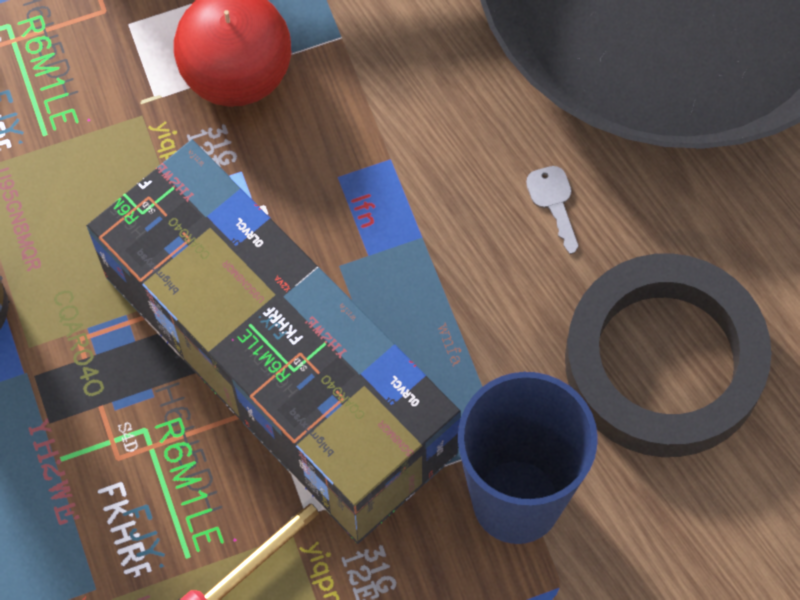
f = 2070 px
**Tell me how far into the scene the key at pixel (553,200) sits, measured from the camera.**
117.3 cm.

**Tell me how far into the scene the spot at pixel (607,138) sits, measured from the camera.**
119.0 cm.

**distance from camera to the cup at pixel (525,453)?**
110.5 cm.

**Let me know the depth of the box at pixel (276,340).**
106.5 cm.

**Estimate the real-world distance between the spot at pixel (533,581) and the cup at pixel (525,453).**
6.8 cm.

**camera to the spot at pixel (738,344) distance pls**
112.2 cm.

